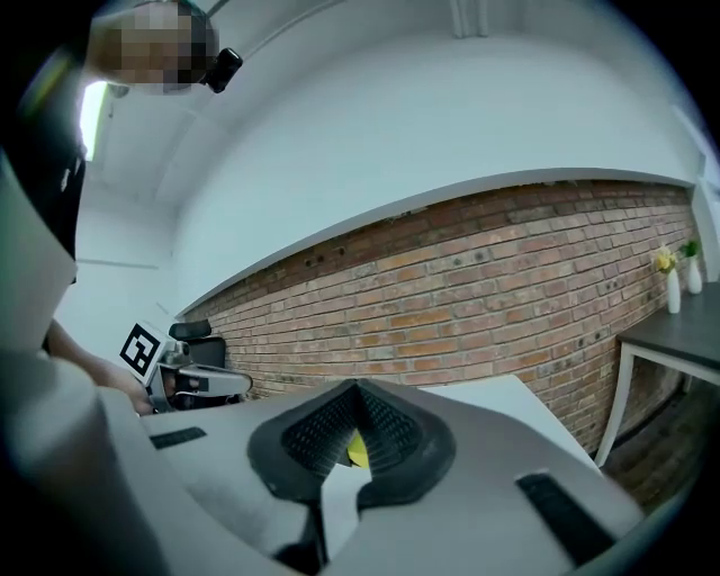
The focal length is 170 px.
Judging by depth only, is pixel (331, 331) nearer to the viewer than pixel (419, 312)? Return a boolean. False
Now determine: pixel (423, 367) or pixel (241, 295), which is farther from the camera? Pixel (241, 295)
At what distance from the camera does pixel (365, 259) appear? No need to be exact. 691 millimetres
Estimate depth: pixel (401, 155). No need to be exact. 506 millimetres
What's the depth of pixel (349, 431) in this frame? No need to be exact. 96 millimetres
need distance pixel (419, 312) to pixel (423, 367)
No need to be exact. 212 millimetres
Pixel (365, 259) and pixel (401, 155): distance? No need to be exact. 419 millimetres
